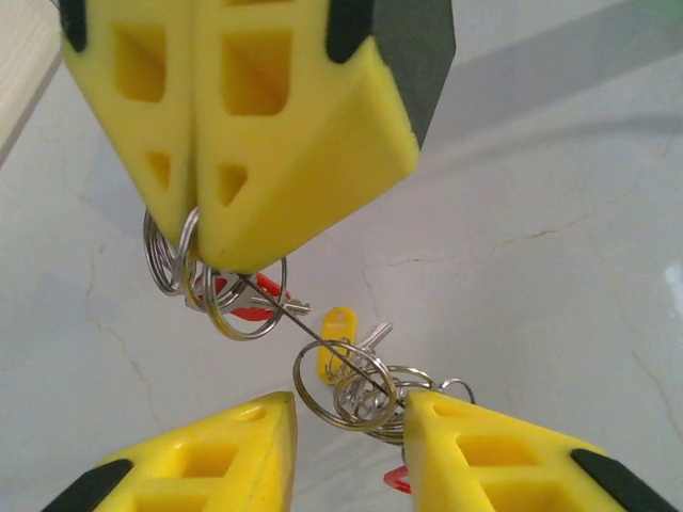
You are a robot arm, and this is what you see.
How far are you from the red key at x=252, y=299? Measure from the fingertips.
34 millimeters.
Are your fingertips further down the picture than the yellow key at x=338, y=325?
Yes.
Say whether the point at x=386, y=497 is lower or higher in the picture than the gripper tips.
Lower.
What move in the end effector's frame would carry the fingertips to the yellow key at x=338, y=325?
Left by 5 millimeters, down by 81 millimeters, forward by 148 millimeters.
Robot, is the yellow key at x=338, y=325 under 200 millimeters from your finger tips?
Yes.
